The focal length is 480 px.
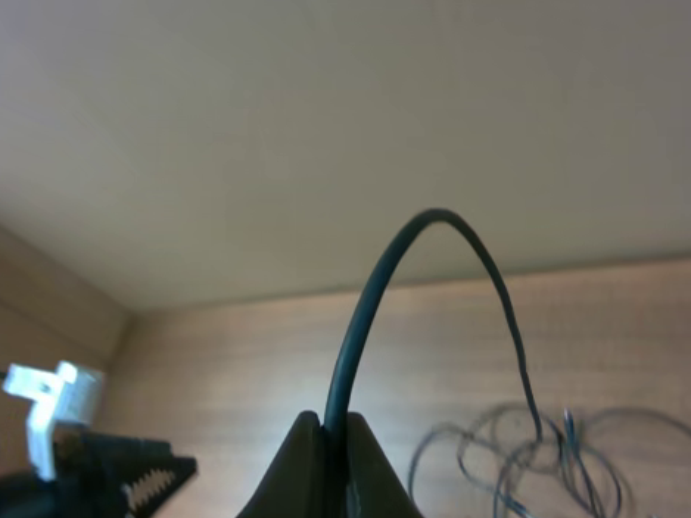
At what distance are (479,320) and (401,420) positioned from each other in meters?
0.167

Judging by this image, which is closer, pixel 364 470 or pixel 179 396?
pixel 364 470

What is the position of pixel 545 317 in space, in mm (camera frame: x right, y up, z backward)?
(249, -73, -600)

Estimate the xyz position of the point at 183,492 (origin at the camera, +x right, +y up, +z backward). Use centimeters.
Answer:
(-24.2, -34.9, -70.2)

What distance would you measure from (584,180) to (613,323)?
0.175 meters

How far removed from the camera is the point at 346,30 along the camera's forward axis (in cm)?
41.5

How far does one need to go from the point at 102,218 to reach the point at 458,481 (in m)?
0.633

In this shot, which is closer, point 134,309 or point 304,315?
point 304,315

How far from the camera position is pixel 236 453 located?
69.9 cm

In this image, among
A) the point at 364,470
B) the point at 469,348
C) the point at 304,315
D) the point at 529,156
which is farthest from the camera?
the point at 304,315

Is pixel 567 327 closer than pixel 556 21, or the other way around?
pixel 556 21

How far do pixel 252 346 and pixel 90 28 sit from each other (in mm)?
523

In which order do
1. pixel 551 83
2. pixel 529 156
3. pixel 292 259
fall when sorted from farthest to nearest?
pixel 292 259, pixel 529 156, pixel 551 83

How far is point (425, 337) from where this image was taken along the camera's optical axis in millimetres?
664

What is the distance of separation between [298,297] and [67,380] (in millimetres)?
508

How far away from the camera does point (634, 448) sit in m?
0.480

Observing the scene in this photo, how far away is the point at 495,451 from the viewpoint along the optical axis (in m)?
0.539

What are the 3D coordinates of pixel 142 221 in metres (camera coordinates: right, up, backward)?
(-0.314, 0.058, -0.728)

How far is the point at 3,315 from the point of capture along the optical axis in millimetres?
811

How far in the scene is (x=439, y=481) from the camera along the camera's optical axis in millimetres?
547

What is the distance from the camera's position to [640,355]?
0.526 m

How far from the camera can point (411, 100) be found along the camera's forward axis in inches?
18.25

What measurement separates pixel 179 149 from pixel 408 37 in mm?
315
